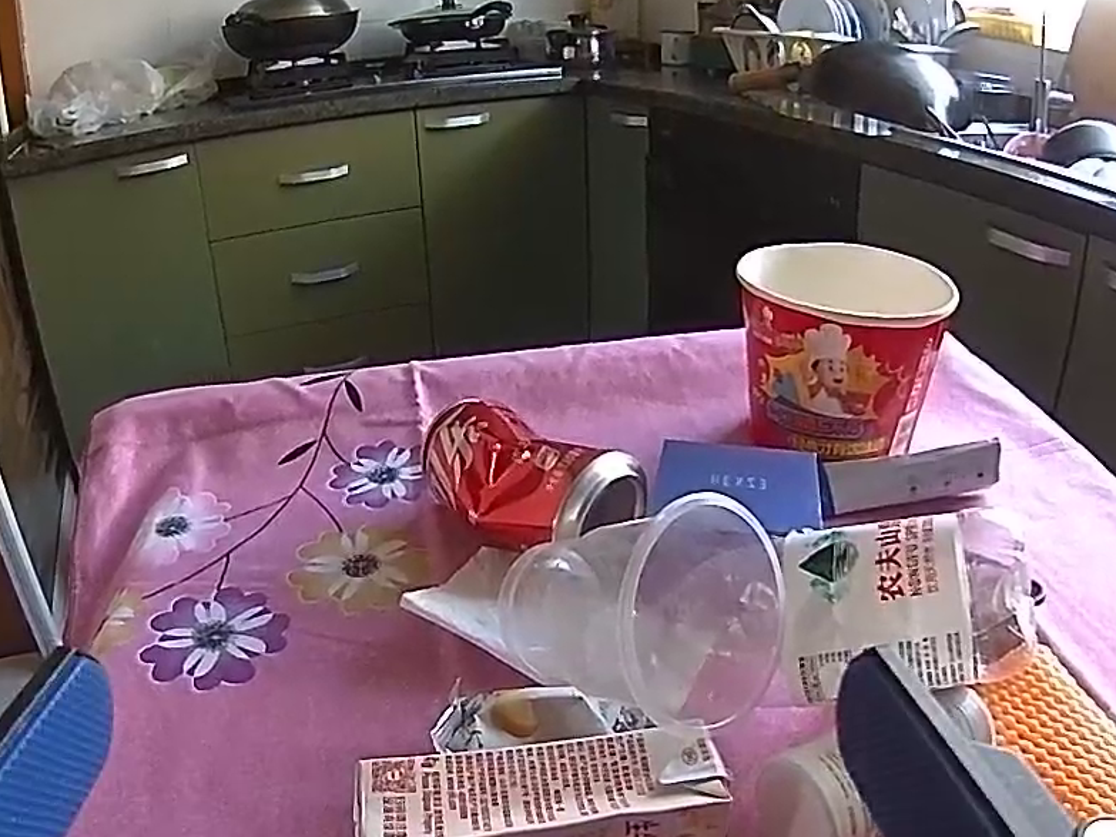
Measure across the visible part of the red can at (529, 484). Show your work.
True span ≈ 5.7 cm
Opposite edges: (504, 549), (548, 438)
Span in pixels = sqrt((548 - 504)^2 + (549 - 438)^2) = 119 px
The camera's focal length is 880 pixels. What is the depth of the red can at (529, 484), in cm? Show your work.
Distance from the camera = focal length * true span / span in pixels = 880 * 5.7 / 119 = 42.2 cm
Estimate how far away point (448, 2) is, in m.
1.994
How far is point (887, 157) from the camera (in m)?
1.080
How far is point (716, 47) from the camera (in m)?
1.851
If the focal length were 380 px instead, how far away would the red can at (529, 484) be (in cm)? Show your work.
Distance from the camera = focal length * true span / span in pixels = 380 * 5.7 / 119 = 18.2 cm
